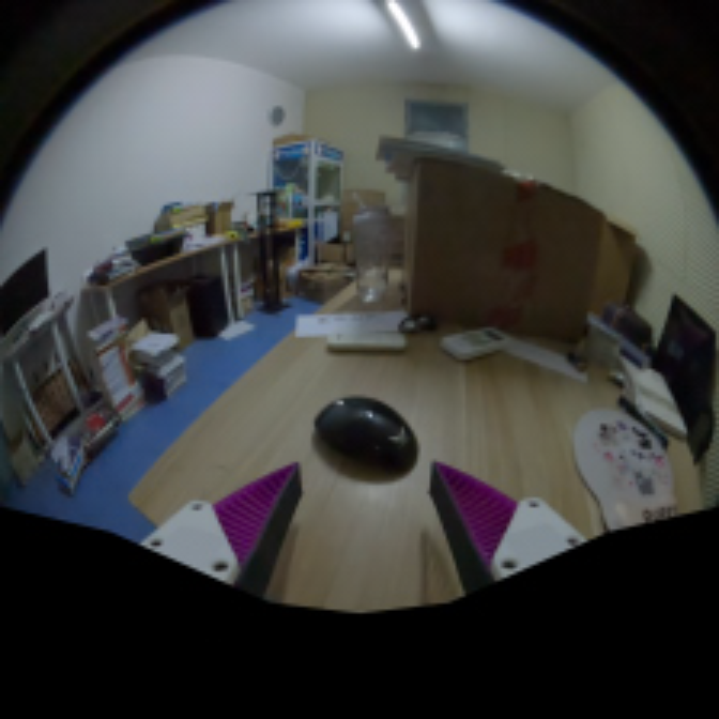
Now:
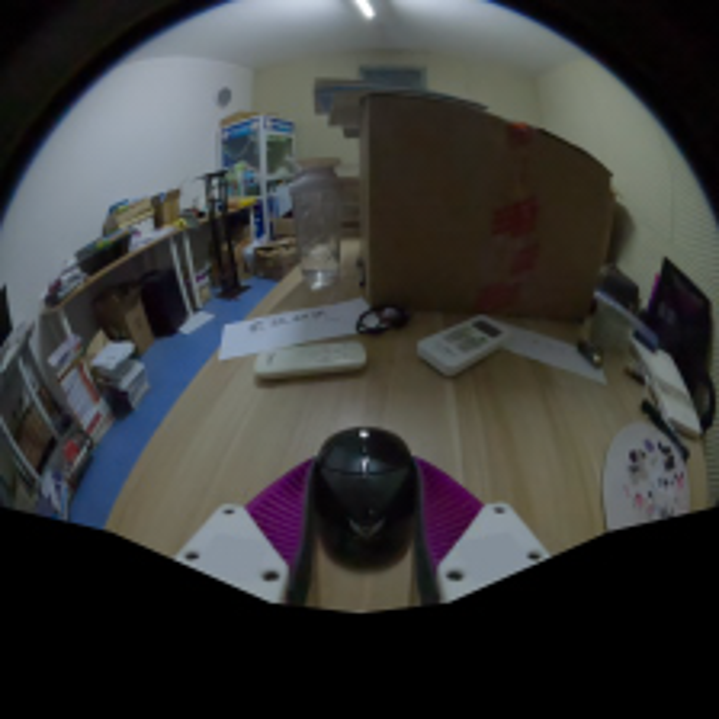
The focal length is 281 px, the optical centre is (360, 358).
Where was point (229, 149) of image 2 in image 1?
[280, 169]
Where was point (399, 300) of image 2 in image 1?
[431, 312]
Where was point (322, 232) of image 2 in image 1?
[376, 258]
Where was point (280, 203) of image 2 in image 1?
[326, 229]
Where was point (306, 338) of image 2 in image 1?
[362, 330]
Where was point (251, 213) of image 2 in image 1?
[297, 235]
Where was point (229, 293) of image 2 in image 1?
[270, 308]
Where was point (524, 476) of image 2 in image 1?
[509, 420]
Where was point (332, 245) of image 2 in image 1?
[382, 269]
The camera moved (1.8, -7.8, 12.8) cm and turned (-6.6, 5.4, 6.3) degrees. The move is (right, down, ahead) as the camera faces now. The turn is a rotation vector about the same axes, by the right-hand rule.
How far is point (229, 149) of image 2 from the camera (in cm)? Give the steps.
In image 1: (280, 169)
Lens distortion: too large to triangulate
Depth ≈ 231.1 cm
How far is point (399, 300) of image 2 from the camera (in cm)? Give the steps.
In image 1: (431, 312)
Lens distortion: small
Without the rotation = (431, 312) rotated by (6.6, -5.4, -6.3) degrees = (398, 273)
Shift in y = 273 − 300 = -27 px
Pixels from centre = 273 − 358 = -85 px
Depth = (focal length × move down − pixels from centre × move ahead) / shift = (281 × (-7.8) − (-85) × 12.8) / (-27) = (-2191.8 − (-1088)) / (-27) = -1103.8 / (-27) = 40.9 cm
